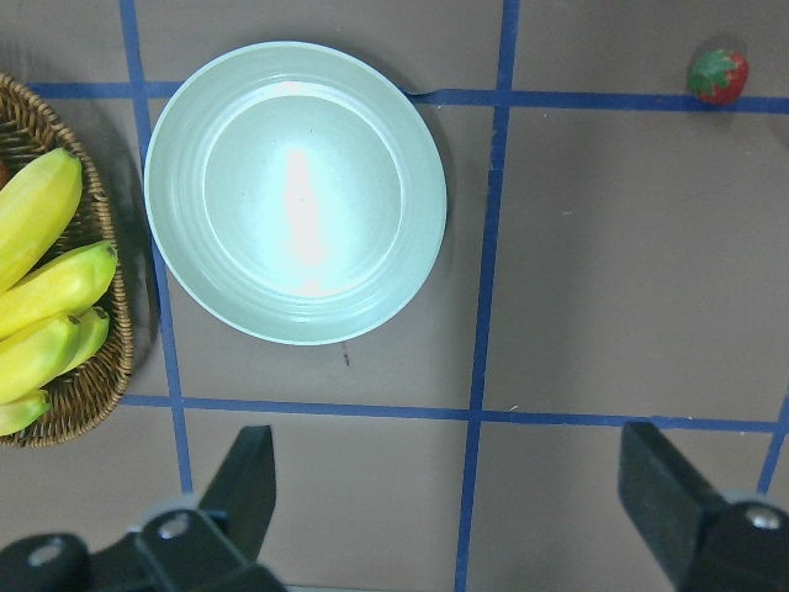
To line up with the strawberry near 719,73, the gripper must shift right.
To line up with the pale mint-green plate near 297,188, the gripper must shift left.
Measured along the approach axis, the fingertips are short of the pale mint-green plate by twenty-four centimetres.
For the fingertips to be even with the strawberry near 719,73, the arm must advance twenty-one centimetres.
The gripper, to aim squarely at the pale mint-green plate, must move in the image up.
